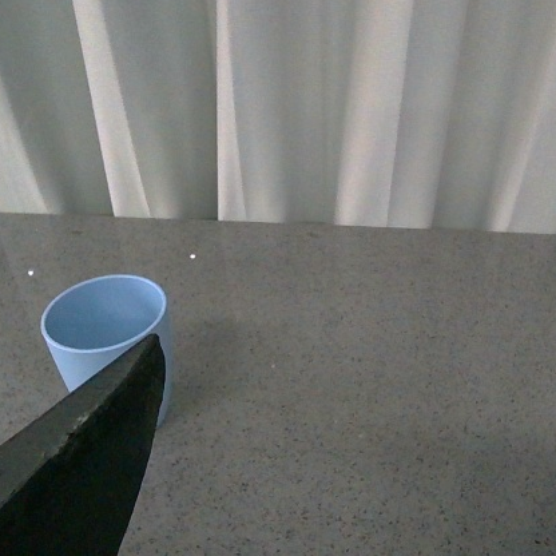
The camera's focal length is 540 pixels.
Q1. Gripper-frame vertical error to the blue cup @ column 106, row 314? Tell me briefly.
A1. Move the gripper 6.7 inches down.

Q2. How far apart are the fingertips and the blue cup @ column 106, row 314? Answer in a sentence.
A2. From the end effector fingertips to the blue cup @ column 106, row 314 it is 13.2 inches.

